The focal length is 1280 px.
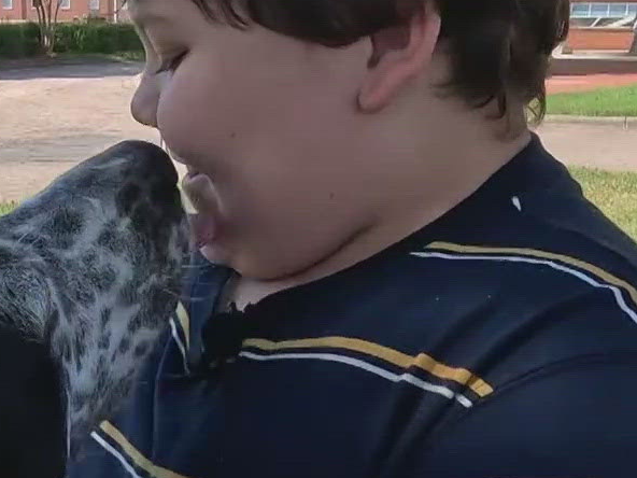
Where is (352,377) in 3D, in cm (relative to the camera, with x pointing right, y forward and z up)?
(3, 122, -13)

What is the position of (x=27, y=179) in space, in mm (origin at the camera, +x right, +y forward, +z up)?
(-3124, 13555, 640)

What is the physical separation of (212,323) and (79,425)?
0.40 meters

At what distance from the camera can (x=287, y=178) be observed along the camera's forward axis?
4.41 ft

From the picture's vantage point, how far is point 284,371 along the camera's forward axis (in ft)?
4.23

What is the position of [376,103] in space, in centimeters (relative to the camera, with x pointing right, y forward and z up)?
(6, 133, 14)

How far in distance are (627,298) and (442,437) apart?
22 centimetres

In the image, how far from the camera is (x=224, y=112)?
1361 millimetres

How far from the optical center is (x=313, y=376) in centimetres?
126

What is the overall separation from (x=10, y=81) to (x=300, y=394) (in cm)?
3374

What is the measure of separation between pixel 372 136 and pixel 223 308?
31cm

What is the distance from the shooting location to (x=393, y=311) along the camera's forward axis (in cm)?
125

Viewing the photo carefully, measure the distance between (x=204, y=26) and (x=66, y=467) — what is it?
2.10 feet

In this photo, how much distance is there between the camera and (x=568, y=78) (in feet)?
106

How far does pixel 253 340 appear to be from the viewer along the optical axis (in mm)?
1369

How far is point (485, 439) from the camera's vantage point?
1089mm

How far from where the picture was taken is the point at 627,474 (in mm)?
1030
